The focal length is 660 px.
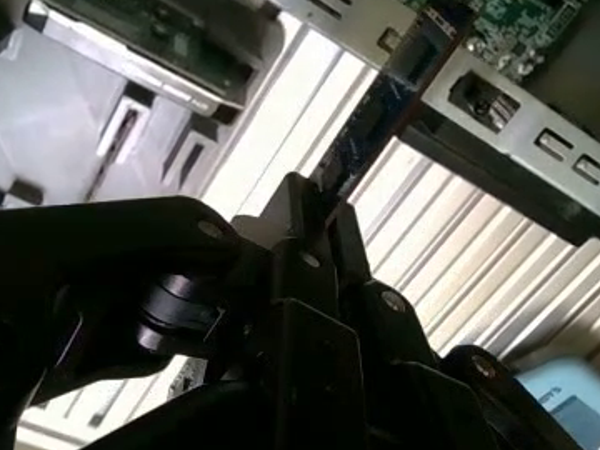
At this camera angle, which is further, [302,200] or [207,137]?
[207,137]

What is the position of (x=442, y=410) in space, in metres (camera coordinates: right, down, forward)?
(0.019, 0.025, 0.089)

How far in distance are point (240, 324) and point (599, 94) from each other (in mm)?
243

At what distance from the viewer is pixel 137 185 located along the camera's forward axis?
1.176 ft

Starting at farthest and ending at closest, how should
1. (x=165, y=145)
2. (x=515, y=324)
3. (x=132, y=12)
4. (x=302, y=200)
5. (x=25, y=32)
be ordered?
(x=515, y=324), (x=165, y=145), (x=25, y=32), (x=132, y=12), (x=302, y=200)

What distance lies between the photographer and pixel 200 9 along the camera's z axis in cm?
31.5

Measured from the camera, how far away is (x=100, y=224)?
98mm

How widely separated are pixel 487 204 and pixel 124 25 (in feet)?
0.759

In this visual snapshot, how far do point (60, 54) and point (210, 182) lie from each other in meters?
0.101

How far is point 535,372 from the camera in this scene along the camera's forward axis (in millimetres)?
422

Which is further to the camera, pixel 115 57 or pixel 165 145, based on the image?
pixel 165 145

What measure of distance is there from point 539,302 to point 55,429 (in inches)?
13.47

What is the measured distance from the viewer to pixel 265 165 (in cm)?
36.4

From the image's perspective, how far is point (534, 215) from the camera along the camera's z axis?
239 millimetres

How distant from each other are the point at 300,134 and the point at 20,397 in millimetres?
297

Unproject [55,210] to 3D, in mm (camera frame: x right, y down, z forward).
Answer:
(-36, -2, 95)

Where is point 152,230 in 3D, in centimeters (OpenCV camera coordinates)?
(-2.3, 0.1, 10.3)

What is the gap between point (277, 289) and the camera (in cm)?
10.7

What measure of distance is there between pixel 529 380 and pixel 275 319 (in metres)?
0.367

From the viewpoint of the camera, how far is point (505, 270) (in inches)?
16.38

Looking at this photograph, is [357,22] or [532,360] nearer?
[357,22]

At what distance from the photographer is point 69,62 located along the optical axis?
321 mm

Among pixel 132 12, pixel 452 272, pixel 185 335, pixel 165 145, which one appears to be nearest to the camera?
pixel 185 335
